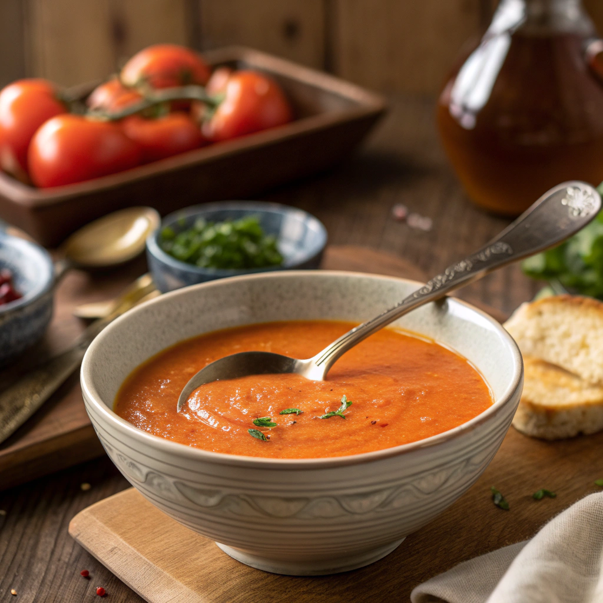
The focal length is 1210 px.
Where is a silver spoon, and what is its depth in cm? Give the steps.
Position in the image: (491, 257)
Edge pixels: (177, 407), (599, 199)
Apparent span = sqrt((599 - 177)^2 + (407 - 199)^2) = 470 px
True span: about 18.8 cm
Depth = focal length * true span / apparent span = 1210 * 18.8 / 470 = 48.4 cm
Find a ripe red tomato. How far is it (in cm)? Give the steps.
Position in the image: (78, 151)
Edge pixels: (27, 156), (137, 146)
Apparent span = sqrt((137 - 27)^2 + (156 - 146)^2) = 110 px
True span: about 6.6 cm
Depth = focal length * true span / apparent span = 1210 * 6.6 / 110 = 72.6 cm
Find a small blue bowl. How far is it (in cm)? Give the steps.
Position in the image: (272, 221)
Edge pixels: (146, 255), (325, 228)
Apparent span = sqrt((325 - 146)^2 + (255 - 228)^2) = 181 px
True span: about 9.6 cm
Depth = focal length * true span / apparent span = 1210 * 9.6 / 181 = 64.2 cm
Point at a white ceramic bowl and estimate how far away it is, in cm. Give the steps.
Position in the image: (301, 488)
Edge pixels: (90, 416), (500, 440)
Apparent span = sqrt((500 - 90)^2 + (440 - 416)^2) = 411 px
True span: about 13.7 cm
Depth = focal length * true span / apparent span = 1210 * 13.7 / 411 = 40.3 cm
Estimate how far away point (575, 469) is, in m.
0.483
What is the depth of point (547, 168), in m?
0.679
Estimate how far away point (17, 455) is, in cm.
48.3
